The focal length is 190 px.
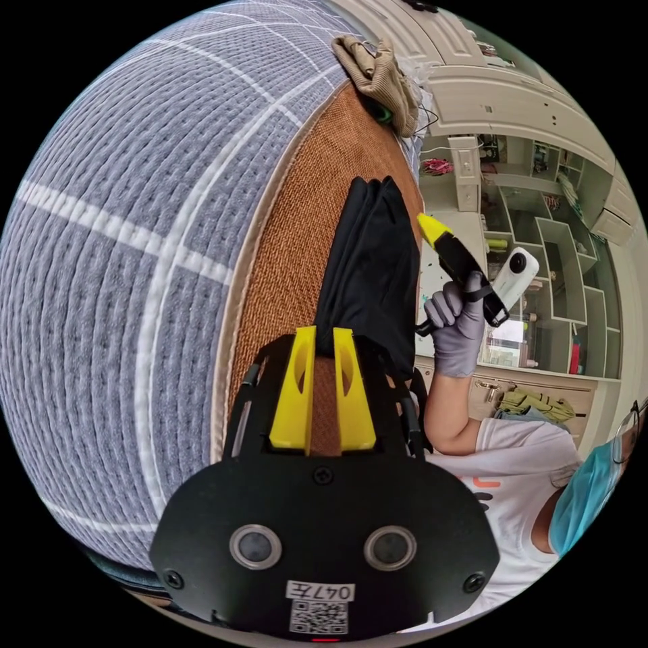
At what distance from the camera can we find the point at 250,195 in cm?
17.7

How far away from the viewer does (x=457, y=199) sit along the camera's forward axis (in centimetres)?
213.7

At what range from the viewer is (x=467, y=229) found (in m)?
2.065

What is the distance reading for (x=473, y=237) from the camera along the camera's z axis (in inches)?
79.15

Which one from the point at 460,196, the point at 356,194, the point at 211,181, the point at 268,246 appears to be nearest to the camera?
the point at 211,181

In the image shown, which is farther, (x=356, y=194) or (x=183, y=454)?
(x=356, y=194)

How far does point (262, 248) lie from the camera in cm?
20.7

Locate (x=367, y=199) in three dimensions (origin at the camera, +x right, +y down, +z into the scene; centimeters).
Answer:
(7.6, -25.2, 31.2)

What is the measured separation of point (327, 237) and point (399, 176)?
2.196 ft

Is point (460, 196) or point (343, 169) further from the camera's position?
point (460, 196)

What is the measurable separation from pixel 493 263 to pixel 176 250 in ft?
11.626

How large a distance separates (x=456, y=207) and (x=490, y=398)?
2842mm

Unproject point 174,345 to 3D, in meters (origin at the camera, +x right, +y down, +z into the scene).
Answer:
(-0.136, 0.014, 0.137)

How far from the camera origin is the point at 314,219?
0.276 m

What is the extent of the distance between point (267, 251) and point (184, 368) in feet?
0.524

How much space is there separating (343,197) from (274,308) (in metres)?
0.286

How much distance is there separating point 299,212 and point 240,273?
0.462ft

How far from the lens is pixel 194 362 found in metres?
0.155

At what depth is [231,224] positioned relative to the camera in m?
0.169

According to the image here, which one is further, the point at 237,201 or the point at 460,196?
the point at 460,196

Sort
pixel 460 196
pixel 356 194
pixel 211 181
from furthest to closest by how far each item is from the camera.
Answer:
pixel 460 196
pixel 356 194
pixel 211 181

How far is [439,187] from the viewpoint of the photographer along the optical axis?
230.8 centimetres

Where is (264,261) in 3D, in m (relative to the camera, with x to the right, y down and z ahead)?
(-0.075, -0.082, 0.213)
